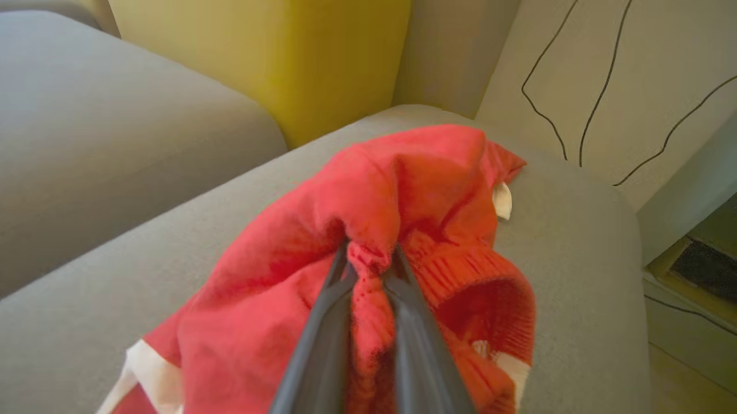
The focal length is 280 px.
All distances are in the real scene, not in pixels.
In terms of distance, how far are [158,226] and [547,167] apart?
557 mm

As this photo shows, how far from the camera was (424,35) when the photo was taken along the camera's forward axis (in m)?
0.679

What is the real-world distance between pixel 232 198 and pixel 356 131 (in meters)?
0.240

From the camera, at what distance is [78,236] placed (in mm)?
364

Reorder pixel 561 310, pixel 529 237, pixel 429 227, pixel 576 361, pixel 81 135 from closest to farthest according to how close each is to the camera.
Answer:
pixel 429 227 → pixel 576 361 → pixel 561 310 → pixel 529 237 → pixel 81 135

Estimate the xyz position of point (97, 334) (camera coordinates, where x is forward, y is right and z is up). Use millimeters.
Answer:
(192, -193, -98)

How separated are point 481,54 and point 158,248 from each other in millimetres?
744

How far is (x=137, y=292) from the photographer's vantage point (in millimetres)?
219

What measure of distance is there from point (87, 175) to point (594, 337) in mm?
627

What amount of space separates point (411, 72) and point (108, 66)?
2.266 feet

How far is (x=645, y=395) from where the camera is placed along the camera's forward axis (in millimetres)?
229

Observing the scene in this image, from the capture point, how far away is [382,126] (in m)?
0.521

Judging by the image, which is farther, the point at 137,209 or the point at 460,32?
the point at 460,32

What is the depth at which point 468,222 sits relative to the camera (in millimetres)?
130

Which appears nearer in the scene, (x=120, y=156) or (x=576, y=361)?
(x=576, y=361)

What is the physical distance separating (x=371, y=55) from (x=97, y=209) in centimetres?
53.6

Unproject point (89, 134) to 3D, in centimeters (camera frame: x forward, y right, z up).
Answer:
(40.5, -41.4, 9.6)

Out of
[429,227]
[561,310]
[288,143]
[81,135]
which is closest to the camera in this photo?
[429,227]

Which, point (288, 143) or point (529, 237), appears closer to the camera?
point (529, 237)

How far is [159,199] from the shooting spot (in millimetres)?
439

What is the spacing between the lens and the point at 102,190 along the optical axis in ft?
1.253

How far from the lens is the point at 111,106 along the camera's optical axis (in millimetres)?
464

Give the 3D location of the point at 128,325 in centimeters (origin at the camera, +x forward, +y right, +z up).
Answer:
(19.8, -17.3, -9.3)
